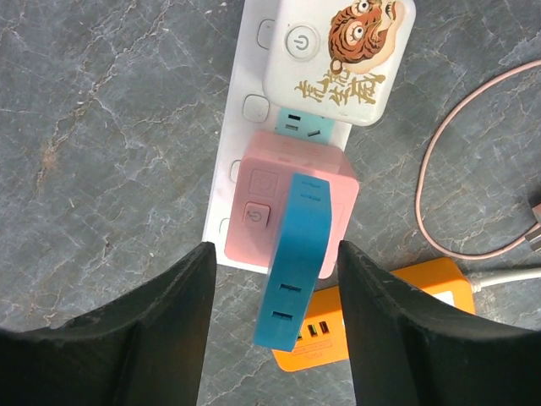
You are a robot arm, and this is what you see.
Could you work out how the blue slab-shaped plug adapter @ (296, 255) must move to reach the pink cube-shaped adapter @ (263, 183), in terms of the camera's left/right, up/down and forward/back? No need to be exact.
1cm left, 3cm up, 5cm forward

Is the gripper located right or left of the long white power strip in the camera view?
right

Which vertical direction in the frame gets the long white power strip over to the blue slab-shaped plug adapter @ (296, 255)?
down

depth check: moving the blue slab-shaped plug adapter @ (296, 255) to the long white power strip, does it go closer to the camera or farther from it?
farther

